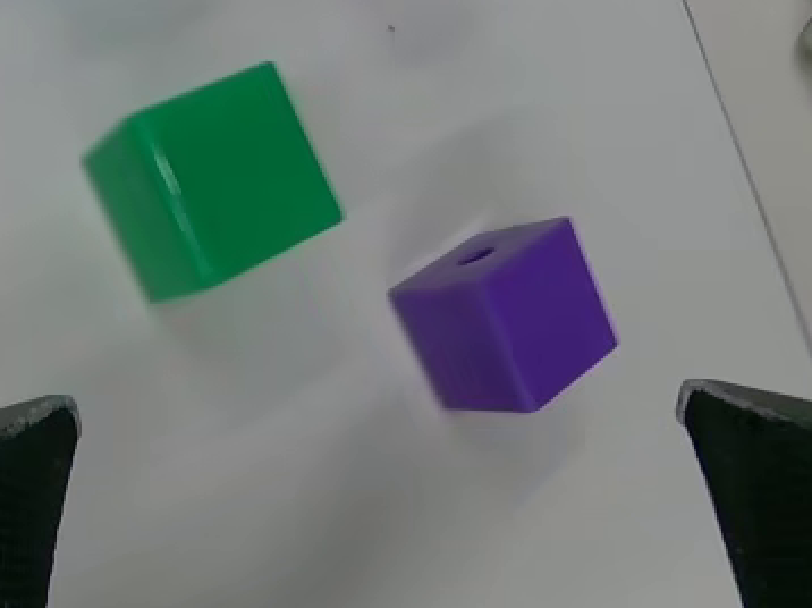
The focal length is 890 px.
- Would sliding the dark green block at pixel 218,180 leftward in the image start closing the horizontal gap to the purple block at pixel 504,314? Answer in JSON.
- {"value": "no"}
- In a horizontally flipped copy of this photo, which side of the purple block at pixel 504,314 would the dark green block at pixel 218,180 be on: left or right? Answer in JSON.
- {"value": "right"}
